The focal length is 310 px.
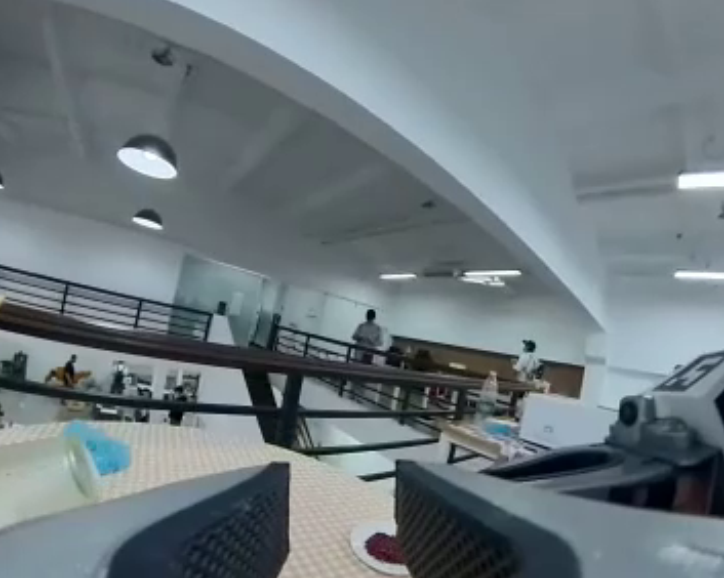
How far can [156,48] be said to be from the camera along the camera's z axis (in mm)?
1825

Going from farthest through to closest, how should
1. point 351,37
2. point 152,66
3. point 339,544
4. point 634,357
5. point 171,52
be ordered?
point 634,357, point 152,66, point 171,52, point 351,37, point 339,544

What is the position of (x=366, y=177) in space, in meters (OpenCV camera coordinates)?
(0.068, -1.725, 4.672)

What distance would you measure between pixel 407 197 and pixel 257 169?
2.540 meters

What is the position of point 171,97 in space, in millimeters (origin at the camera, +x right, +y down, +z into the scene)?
(-2376, -2480, 3248)

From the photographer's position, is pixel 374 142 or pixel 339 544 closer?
pixel 339 544

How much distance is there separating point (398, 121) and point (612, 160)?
312.0cm

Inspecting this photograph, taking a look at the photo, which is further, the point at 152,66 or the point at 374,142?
the point at 152,66

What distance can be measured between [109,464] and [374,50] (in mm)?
1988

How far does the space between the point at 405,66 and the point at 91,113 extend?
473.3 centimetres

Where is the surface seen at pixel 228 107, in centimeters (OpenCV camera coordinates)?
(-165.4, -232.2, 347.2)

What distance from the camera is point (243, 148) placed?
4.381 metres

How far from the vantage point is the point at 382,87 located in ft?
4.796

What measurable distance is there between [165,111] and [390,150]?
3.768m

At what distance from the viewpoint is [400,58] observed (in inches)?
62.35

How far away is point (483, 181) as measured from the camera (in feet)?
6.664

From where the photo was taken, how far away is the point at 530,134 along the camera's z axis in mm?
2730

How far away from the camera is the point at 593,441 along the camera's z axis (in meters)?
1.162

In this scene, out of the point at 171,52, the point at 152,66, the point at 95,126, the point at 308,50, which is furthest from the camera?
the point at 95,126

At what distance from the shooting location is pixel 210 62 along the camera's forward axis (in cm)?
273.5

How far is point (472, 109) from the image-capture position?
2042 mm

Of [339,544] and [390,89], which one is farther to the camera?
[390,89]

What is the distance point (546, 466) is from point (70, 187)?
22.990ft
